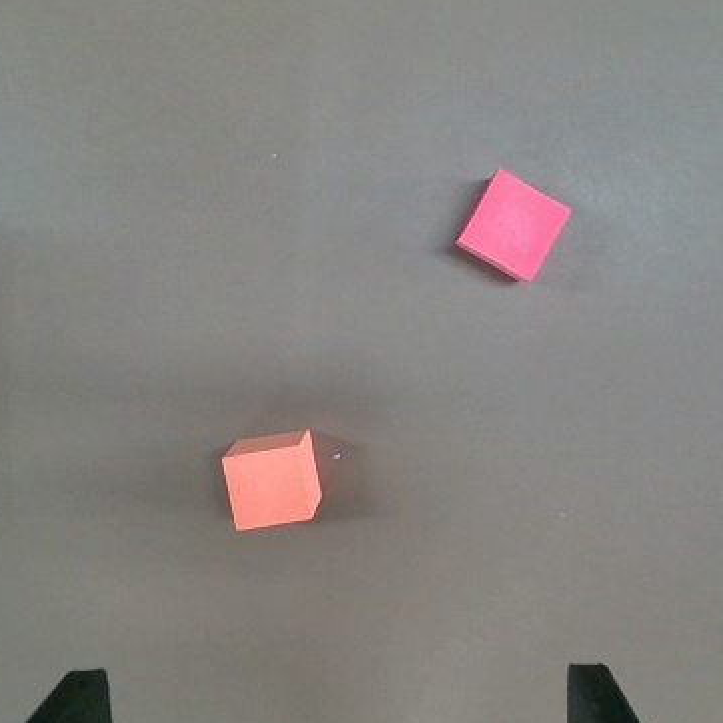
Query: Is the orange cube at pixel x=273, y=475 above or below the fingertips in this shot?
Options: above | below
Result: above
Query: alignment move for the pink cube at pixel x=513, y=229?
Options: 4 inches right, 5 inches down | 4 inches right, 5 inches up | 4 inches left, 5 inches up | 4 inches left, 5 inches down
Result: 4 inches right, 5 inches up
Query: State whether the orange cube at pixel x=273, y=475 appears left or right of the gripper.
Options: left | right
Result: left
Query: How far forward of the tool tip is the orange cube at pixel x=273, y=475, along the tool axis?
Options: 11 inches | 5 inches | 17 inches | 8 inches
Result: 17 inches
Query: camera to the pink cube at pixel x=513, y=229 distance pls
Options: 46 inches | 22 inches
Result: 22 inches
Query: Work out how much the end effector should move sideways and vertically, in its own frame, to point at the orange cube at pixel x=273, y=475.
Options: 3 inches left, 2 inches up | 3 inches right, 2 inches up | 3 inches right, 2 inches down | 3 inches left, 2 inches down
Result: 3 inches left, 2 inches down
